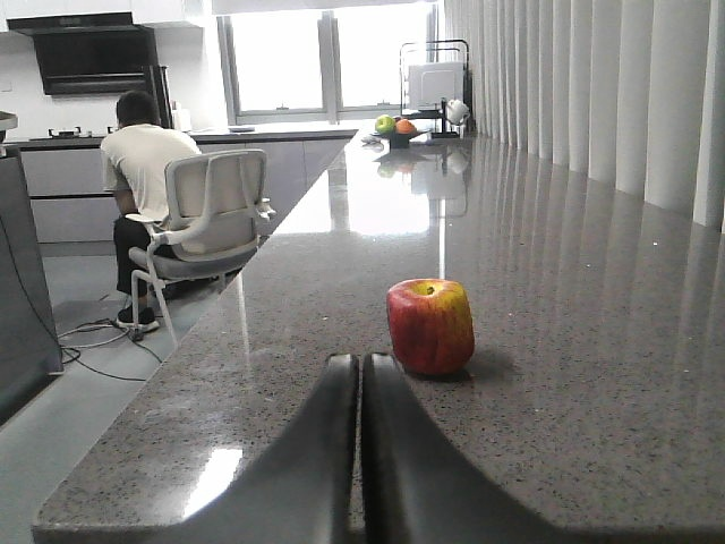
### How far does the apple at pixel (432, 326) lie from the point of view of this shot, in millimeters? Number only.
402

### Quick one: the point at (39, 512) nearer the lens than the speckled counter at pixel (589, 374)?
yes

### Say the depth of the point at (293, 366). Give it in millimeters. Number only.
455

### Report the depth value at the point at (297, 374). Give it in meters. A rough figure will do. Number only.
0.44

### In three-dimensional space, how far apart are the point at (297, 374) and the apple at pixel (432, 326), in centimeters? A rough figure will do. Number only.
12

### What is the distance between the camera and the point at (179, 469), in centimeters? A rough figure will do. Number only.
34

